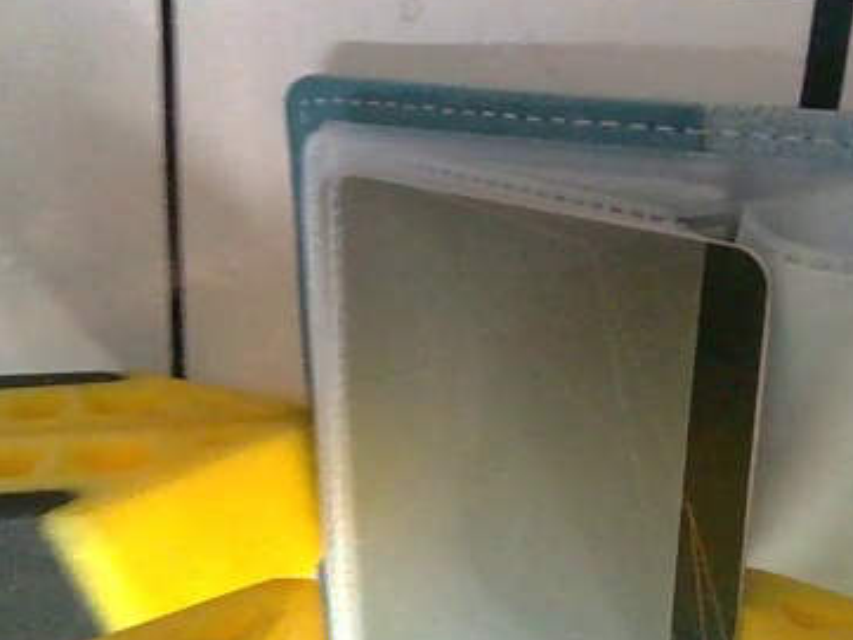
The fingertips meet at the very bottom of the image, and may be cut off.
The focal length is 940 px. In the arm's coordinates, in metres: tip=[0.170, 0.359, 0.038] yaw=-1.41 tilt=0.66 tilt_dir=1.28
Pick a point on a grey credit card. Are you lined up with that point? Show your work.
Grey credit card: at (525, 485)
Spot straight below the gripper: (546, 595)
Offset right in the picture ≈ -0.002 m
Offset up in the picture ≈ 0.012 m
Picture right, in the arm's axes = (cos(yaw), sin(yaw)) = (cos(-1.41), sin(-1.41)) = (0.160, -0.987)
Picture up, in the arm's axes = (-sin(yaw), cos(yaw)) = (0.987, 0.160)
Move = offset right · picture right + offset up · picture up = -0.002 · (0.160, -0.987) + 0.012 · (0.987, 0.160) = (0.012, 0.004) m
Goal = tip + move = (0.170, 0.359) + (0.012, 0.004) = (0.182, 0.363) m
Length of the move = √(0.012² + 0.004²) = 0.013 m
Lined up (within 0.02 m)? 0.013 < 0.02, so yes
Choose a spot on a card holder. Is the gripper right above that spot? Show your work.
Card holder: at (490, 112)
Spot straight below the gripper: (546, 595)
Offset right in the picture ≈ -0.016 m
Offset up in the picture ≈ 0.050 m
Picture right, in the arm's axes = (cos(yaw), sin(yaw)) = (cos(-1.41), sin(-1.41)) = (0.160, -0.987)
Picture up, in the arm's axes = (-sin(yaw), cos(yaw)) = (0.987, 0.160)
Move = offset right · picture right + offset up · picture up = -0.016 · (0.160, -0.987) + 0.050 · (0.987, 0.160) = (0.047, 0.024) m
Goal = tip + move = (0.170, 0.359) + (0.047, 0.024) = (0.217, 0.383) m
Length of the move = √(0.047² + 0.024²) = 0.053 m
Lined up (within 0.02 m)? 0.053 ≥ 0.02, so no
